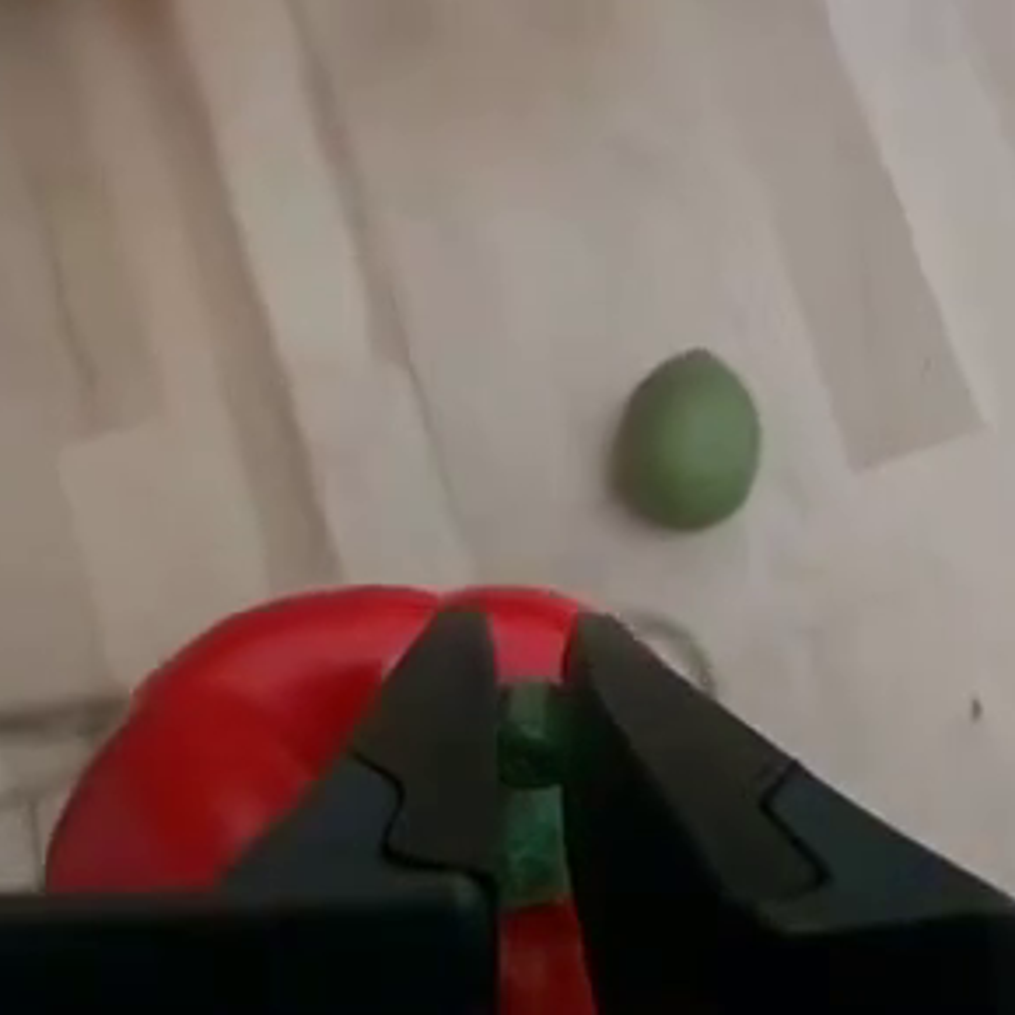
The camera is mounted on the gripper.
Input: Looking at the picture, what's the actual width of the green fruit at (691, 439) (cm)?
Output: 4.6 cm
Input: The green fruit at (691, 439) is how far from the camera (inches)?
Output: 14.5 in
